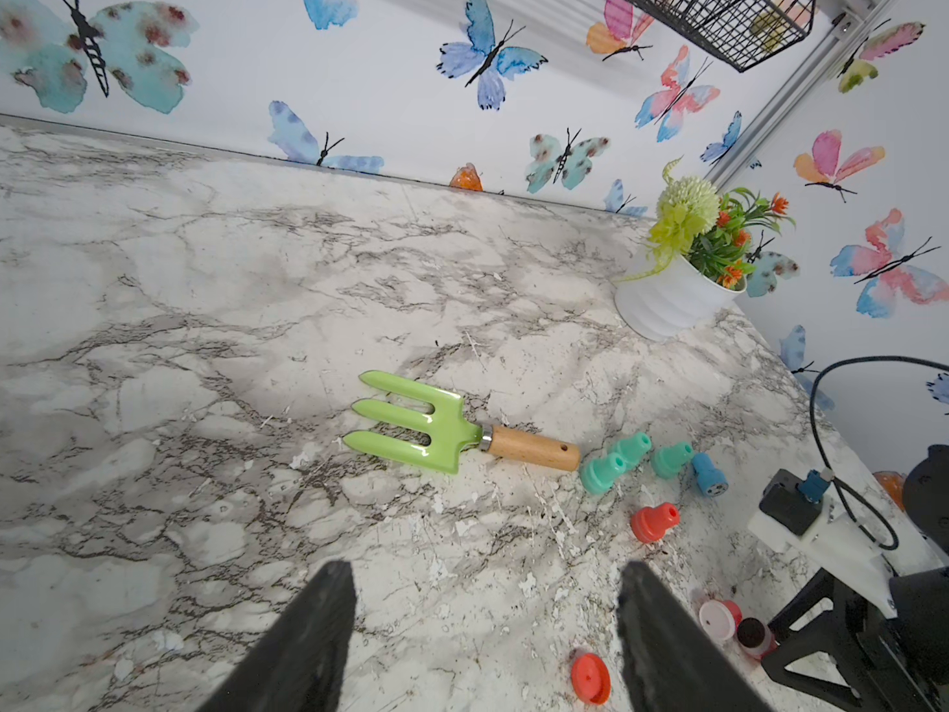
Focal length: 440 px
To separate the blue stamp from the gripper, is it good advice to move the blue stamp toward the camera image's left? Format: JSON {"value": "no"}
If you cut the photo in half but wanted to keep the blue stamp, which half would you keep, left or right? Format: JSON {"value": "right"}
